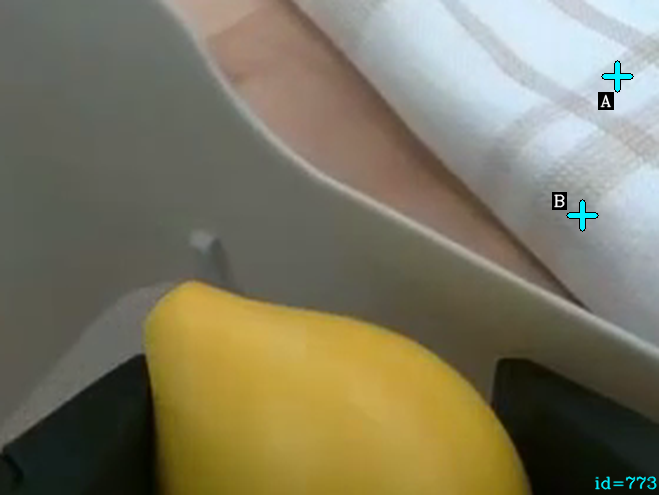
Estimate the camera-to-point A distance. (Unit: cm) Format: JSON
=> {"estimate_cm": 14.9}
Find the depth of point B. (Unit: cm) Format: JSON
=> {"estimate_cm": 13.2}
